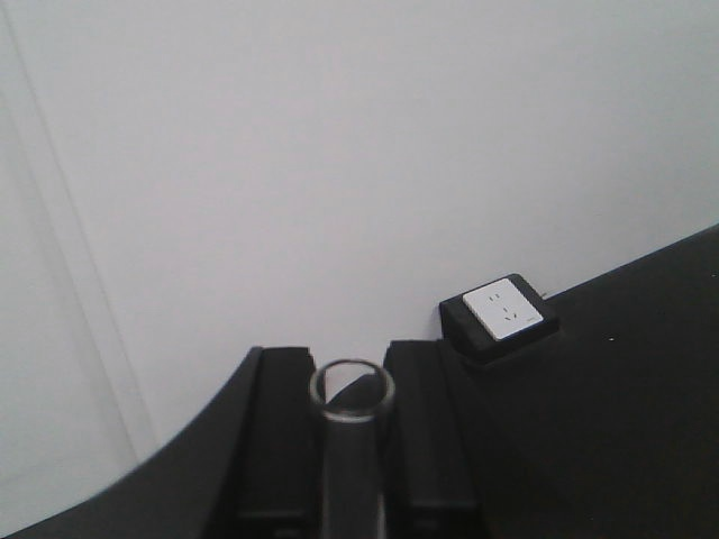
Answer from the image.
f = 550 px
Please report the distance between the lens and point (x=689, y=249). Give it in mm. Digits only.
1002
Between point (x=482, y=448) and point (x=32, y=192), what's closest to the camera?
point (x=482, y=448)
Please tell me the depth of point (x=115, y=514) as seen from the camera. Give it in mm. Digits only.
66
